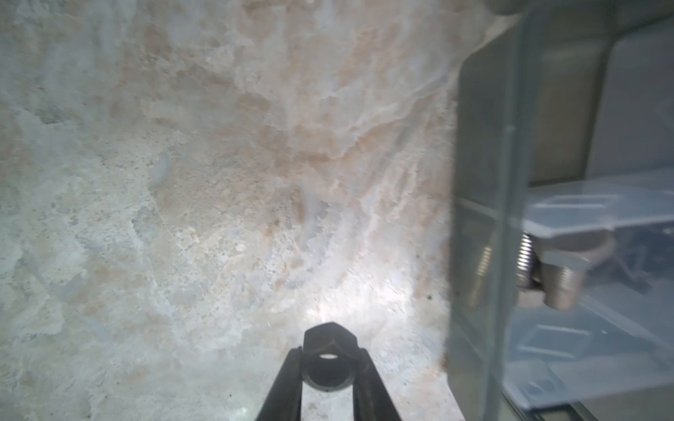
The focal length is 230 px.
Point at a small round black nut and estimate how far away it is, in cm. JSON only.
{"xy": [331, 351], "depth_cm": 8.7}
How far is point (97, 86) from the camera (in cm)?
11.5
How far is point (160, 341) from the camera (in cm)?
15.9
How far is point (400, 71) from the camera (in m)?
0.12
